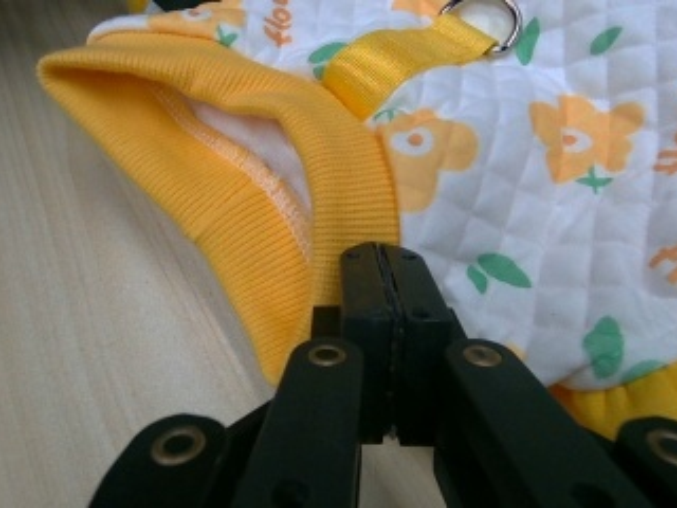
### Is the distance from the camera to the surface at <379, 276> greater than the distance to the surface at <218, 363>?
No.

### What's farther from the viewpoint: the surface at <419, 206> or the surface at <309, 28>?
The surface at <309, 28>.

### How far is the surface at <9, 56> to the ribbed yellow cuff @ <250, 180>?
154 mm.

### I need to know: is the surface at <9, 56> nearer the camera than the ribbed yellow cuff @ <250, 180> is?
No.

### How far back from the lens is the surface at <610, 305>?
99 mm.

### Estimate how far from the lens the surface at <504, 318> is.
103 mm.

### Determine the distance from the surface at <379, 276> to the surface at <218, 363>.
60 mm.

